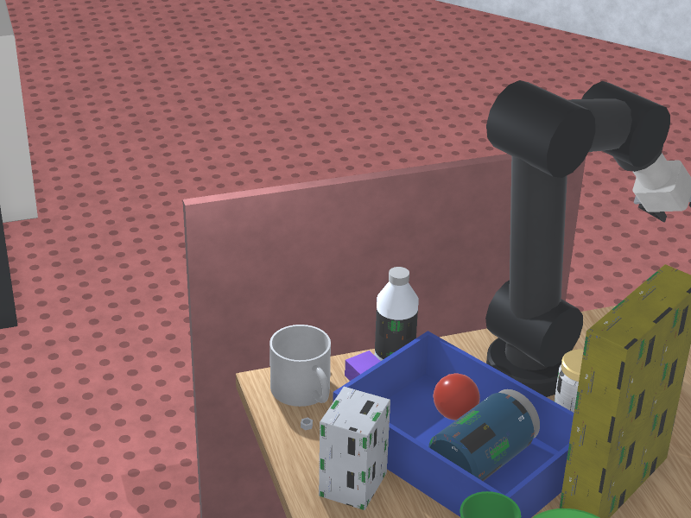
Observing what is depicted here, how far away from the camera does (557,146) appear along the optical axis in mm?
1647

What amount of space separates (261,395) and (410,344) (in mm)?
230

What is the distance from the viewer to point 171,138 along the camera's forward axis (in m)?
4.12

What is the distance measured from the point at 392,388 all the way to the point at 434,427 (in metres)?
0.09

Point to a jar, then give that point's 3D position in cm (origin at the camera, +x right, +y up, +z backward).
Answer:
[489, 433], at (18.9, -23.0, -171.4)

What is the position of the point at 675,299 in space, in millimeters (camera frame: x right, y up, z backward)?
(406, -49, -1601)

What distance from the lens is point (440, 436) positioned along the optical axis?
1.71 m

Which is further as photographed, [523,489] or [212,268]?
[212,268]

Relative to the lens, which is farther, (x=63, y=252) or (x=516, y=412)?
(x=63, y=252)

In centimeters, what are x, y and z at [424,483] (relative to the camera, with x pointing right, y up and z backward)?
(10.5, -29.9, -172.7)

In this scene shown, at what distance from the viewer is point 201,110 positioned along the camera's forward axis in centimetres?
429.1

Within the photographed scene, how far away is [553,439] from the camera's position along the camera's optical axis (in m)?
1.80

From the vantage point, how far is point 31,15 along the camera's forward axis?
491.3cm

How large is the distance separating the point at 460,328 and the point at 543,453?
0.64 m

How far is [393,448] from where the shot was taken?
1.75 metres

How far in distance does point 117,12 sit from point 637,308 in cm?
372.0

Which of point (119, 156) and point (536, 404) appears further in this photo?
point (119, 156)

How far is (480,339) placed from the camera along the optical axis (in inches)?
79.63
